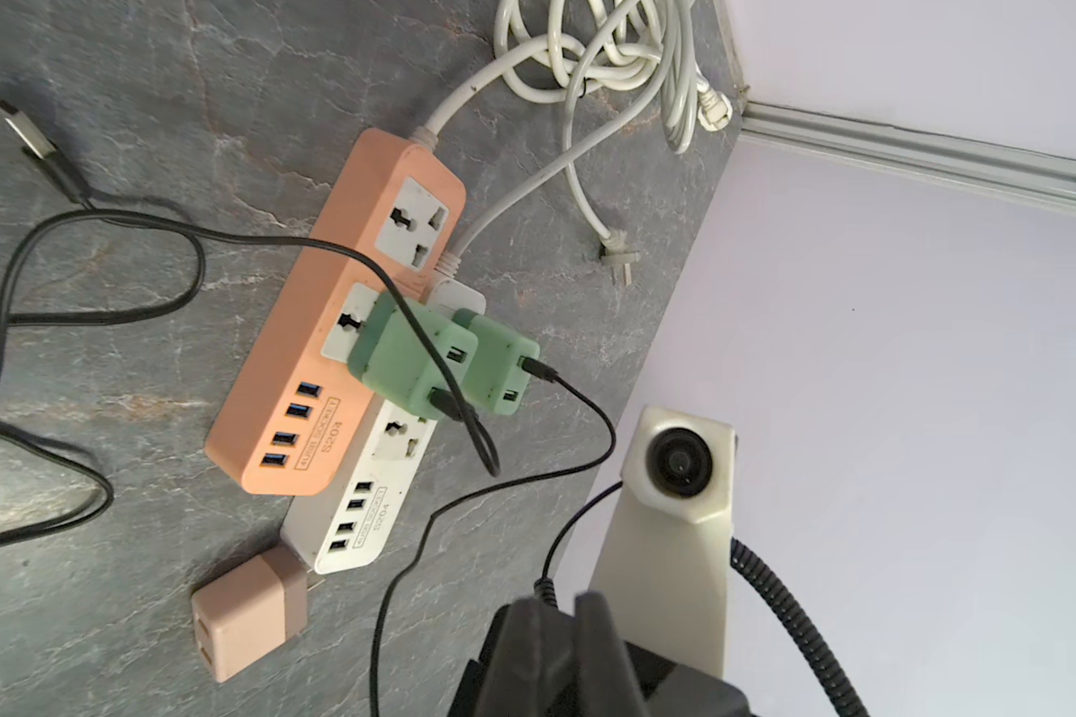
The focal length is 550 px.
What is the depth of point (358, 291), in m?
0.24
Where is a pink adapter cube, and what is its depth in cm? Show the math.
Position in the image: (248, 613)
Edge pixels: (228, 571), (275, 648)
Span in the image = √((275 - 228)² + (648 - 571)²) = 90 px
Real span ≈ 4.6 cm
Distance = focal length × real span / span in the image = 550 × 4.6 / 90 = 28.1 cm
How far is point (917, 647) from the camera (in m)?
0.57
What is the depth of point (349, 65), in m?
0.24
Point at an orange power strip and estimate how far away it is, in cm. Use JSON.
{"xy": [306, 344], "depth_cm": 23.1}
